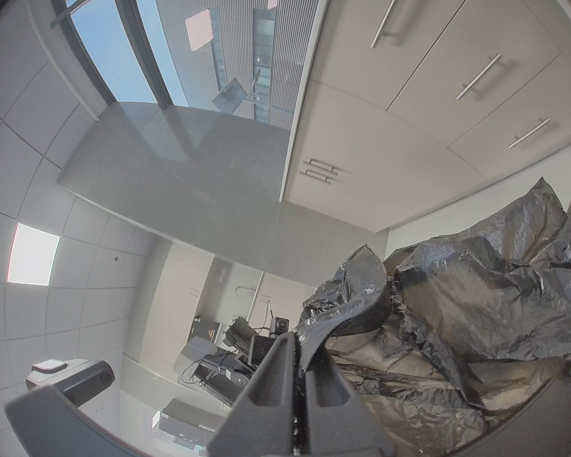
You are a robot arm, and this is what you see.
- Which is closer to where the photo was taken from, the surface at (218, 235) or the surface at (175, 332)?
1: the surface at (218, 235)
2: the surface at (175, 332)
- 1
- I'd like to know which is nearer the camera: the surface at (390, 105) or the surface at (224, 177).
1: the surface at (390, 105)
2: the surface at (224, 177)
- 1
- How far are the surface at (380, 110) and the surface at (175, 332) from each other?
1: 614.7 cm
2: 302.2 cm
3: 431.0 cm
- 2
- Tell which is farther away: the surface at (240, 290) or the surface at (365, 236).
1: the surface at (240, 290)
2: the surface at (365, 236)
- 1
